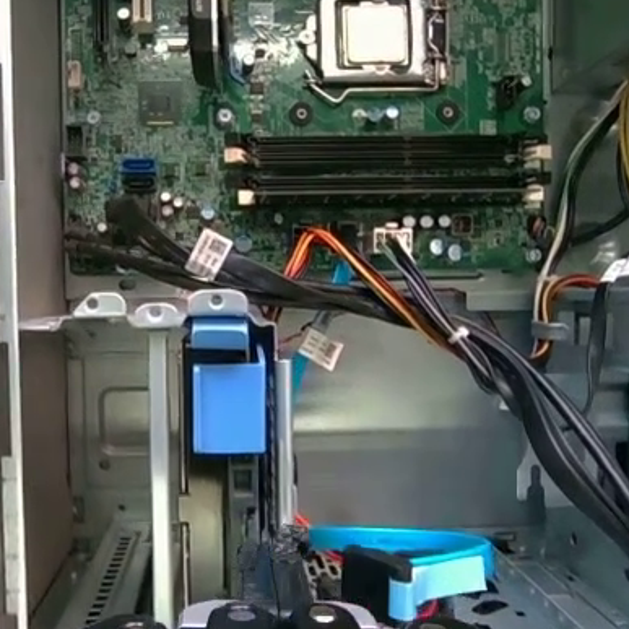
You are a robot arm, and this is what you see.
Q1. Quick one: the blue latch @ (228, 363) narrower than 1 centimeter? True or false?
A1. False

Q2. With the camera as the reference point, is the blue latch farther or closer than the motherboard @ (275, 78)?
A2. Closer

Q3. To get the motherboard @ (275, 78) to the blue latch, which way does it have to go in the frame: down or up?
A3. Down

